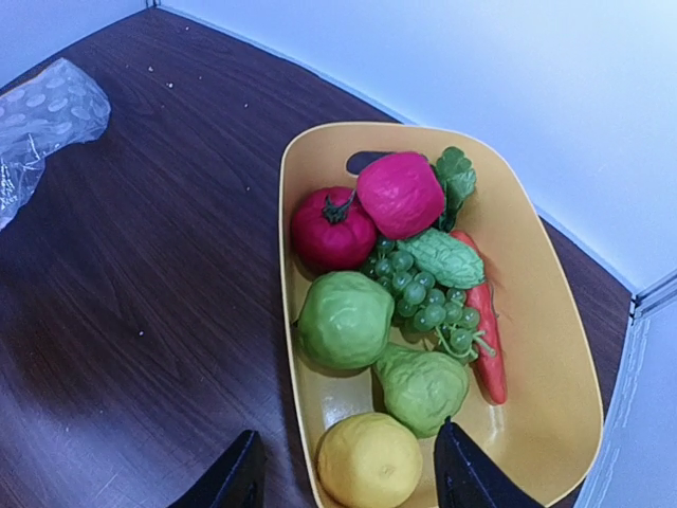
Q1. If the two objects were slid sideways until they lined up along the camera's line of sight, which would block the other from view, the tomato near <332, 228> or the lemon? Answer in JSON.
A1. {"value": "the lemon"}

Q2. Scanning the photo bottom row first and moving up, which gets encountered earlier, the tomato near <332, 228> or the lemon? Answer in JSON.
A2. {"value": "the lemon"}

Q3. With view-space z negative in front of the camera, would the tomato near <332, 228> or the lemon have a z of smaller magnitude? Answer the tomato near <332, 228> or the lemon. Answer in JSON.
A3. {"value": "the lemon"}

